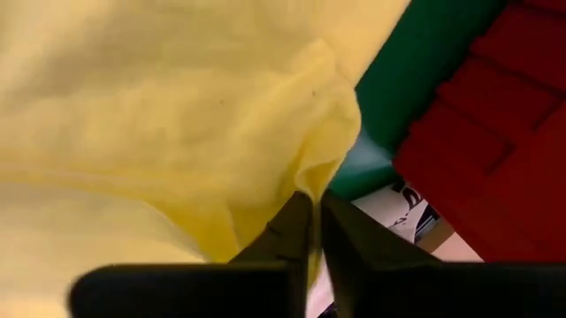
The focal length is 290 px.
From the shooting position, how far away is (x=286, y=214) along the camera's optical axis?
0.081 meters

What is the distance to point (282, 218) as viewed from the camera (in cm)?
7.8

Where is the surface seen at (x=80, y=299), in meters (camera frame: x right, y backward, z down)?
(-0.025, -0.035, 0.017)

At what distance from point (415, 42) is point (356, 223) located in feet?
0.471

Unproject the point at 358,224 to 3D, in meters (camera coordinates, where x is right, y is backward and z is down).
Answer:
(0.020, -0.074, 0.017)

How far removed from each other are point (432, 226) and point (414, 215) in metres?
0.076

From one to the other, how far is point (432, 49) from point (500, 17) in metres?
0.042

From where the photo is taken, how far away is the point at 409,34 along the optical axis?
0.166 m

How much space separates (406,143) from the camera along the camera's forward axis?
0.218 metres

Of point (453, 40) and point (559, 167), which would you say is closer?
point (559, 167)

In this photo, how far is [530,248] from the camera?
0.150 meters

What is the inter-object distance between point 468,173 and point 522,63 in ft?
0.224

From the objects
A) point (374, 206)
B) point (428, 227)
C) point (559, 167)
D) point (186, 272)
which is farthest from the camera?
point (428, 227)

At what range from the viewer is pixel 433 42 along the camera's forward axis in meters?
0.179

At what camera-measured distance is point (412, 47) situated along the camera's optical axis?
0.174m

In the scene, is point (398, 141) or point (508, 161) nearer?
point (508, 161)

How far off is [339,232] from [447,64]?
17.6cm

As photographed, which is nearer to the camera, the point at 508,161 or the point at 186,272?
the point at 186,272

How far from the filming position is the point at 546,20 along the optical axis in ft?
0.499

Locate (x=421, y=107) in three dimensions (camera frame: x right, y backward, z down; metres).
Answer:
(0.106, -0.216, -0.039)

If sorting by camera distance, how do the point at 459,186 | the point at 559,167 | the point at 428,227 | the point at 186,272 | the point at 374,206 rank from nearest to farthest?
1. the point at 186,272
2. the point at 559,167
3. the point at 459,186
4. the point at 374,206
5. the point at 428,227

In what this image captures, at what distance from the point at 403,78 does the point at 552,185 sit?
98mm

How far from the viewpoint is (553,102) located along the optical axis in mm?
145
